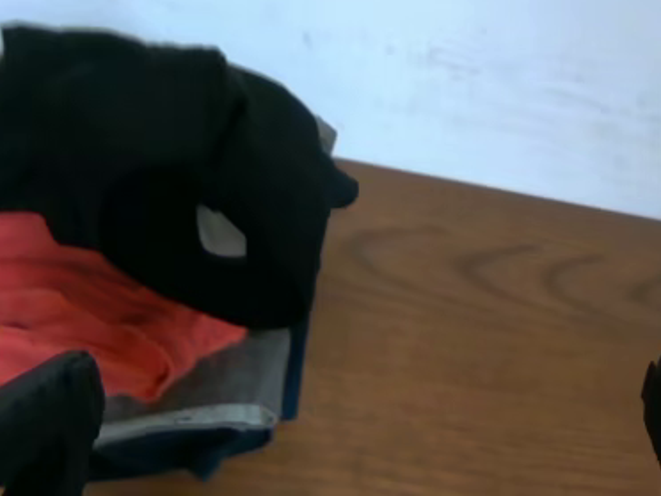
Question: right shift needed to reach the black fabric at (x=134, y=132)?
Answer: Nope.

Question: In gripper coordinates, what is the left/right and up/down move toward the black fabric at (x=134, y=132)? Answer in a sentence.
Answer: Aligning the claw with the black fabric at (x=134, y=132) in the gripper's frame takes 4.3 inches to the left and 1.0 inches down.

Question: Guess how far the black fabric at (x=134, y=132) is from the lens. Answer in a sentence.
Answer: Relative to the camera, the black fabric at (x=134, y=132) sits at a depth of 10.3 inches.

